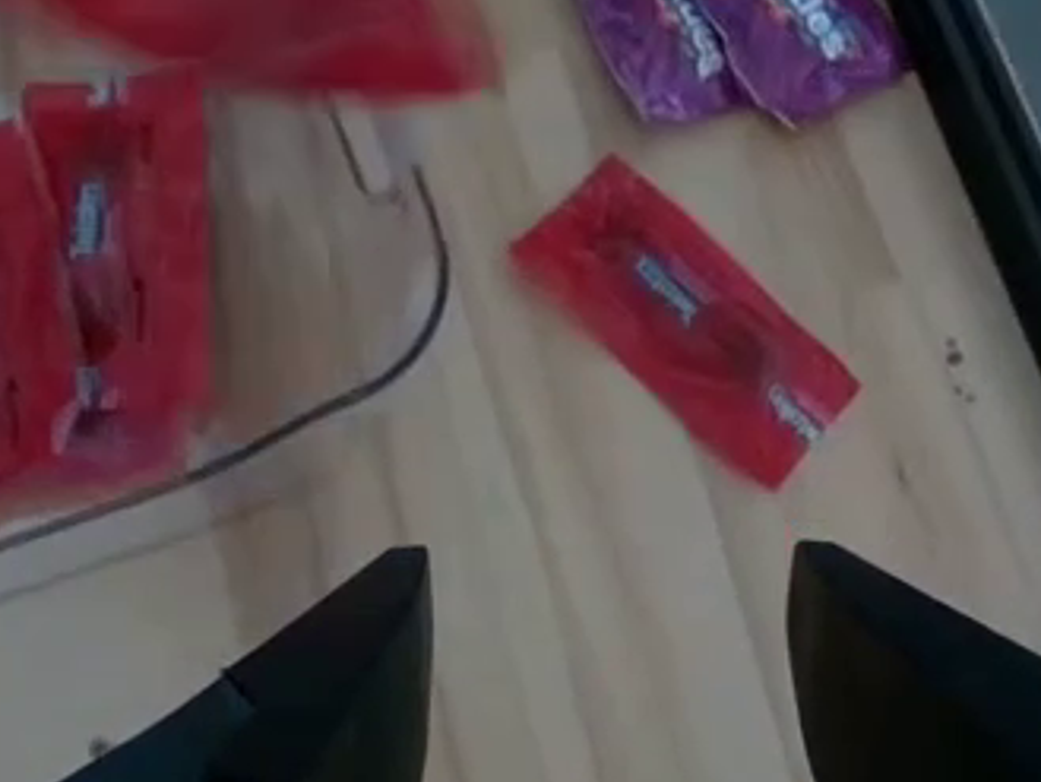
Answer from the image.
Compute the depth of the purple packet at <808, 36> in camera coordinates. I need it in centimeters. about 35.9 cm
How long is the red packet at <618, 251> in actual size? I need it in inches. about 4.3 in
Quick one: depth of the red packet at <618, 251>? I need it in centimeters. about 32.9 cm
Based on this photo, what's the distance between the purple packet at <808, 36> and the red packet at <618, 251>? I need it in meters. about 0.111 m
